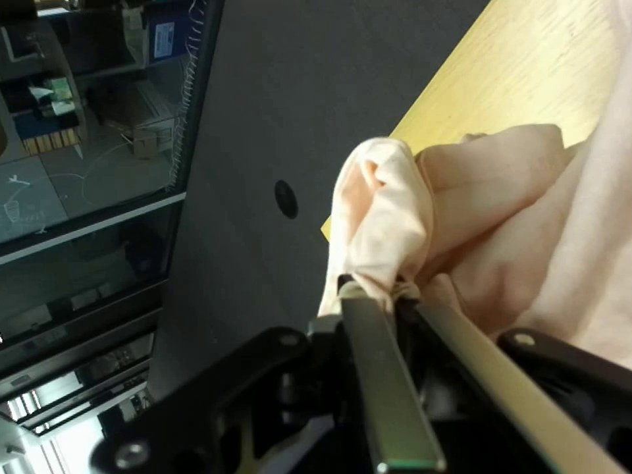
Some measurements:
The point at column 402, row 380 is at a depth of 0.1 m.
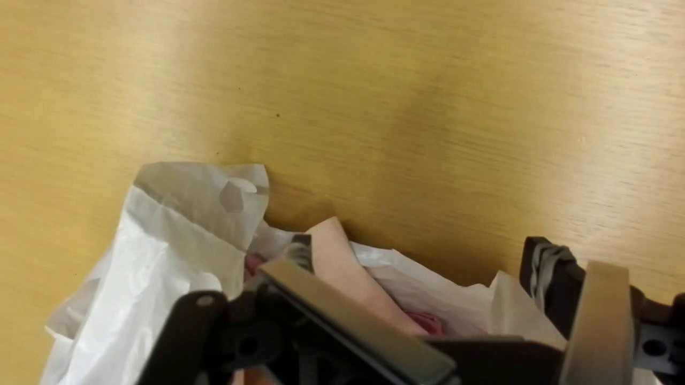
The pale strip located at column 342, row 262 is at a depth of 0.3 m.
